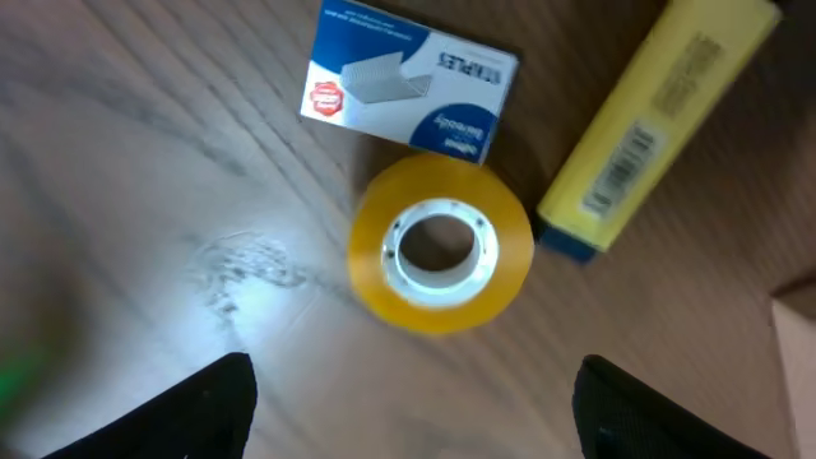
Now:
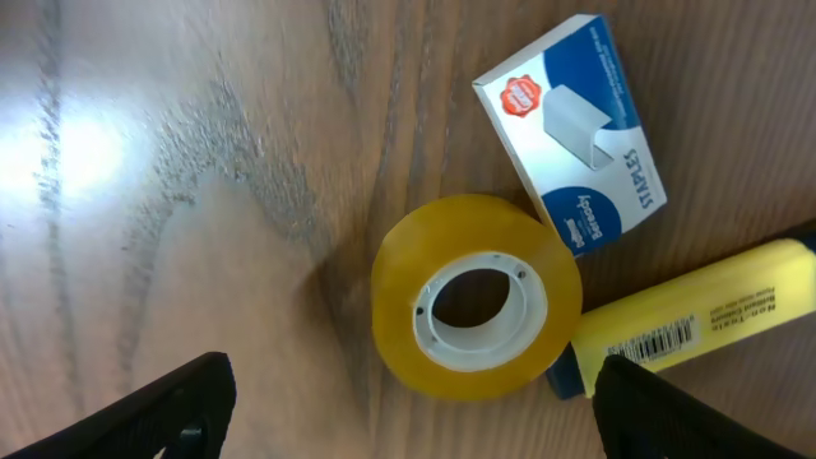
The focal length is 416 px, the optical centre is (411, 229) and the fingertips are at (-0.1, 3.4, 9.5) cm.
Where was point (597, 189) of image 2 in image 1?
[442, 104]
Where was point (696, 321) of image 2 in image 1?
[645, 122]
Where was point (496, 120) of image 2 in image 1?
[332, 123]
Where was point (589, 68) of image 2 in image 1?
[352, 35]
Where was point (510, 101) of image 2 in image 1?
[324, 107]
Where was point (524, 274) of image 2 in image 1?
[456, 204]
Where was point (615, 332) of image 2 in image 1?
[575, 186]
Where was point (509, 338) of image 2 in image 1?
[483, 252]
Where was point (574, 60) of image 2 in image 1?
[336, 42]
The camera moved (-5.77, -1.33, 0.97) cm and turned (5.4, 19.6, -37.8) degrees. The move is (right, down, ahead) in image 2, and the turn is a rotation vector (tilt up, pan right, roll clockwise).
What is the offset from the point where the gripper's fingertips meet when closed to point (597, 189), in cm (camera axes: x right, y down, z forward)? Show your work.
Same point in image 1: (442, 104)
Lens distortion: small
Without the rotation = (442, 104) rotated by (-5.4, -19.6, 37.8) degrees = (366, 142)
Parallax in x = 366 - 597 = -231 px
Pixels from centre = 366 - 411 = -45 px
Depth = (focal length * move right - pixels from centre * move ahead) / parallax = (416 * (-5.77) - (-45) * 0.97) / (-231) = (-2400.32 - (-43.65)) / (-231) = -2356.67 / (-231) = 10.2 cm
Right of the camera = (x - centre x) * depth / focal length = (597 - 411) * 10.2 / 416 = 4.6 cm
Down from the camera = (y - centre y) * depth / focal length = (189 - 229) * 10.2 / 416 = -1.0 cm
Offset = (right, down, depth) - fingertips = (4.6, -1.0, 10.2) - (-0.1, 3.4, 9.5) = (4.7, -4.4, 0.7) cm
Is that point where the fingertips would close? no
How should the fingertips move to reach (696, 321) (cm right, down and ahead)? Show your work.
Same point in image 1: (645, 122)
Lens distortion: small
Without the rotation = (645, 122) rotated by (-5.4, -19.6, 37.8) degrees = (492, 273)
Parallax in x = 492 - 696 = -204 px
Pixels from centre = 492 - 411 = 81 px
Depth = (focal length * move right - pixels from centre * move ahead) / parallax = (416 * (-5.77) - 81 * 0.97) / (-204) = (-2400.32 - 78.57) / (-204) = -2478.89 / (-204) = 12.2 cm
Right of the camera = (x - centre x) * depth / focal length = (696 - 411) * 12.2 / 416 = 8.4 cm
Down from the camera = (y - centre y) * depth / focal length = (321 - 229) * 12.2 / 416 = 2.7 cm
Offset = (right, down, depth) - fingertips = (8.4, 2.7, 12.2) - (-0.1, 3.4, 9.5) = (8.5, -0.7, 2.7) cm
Is that point where the fingertips would close? no
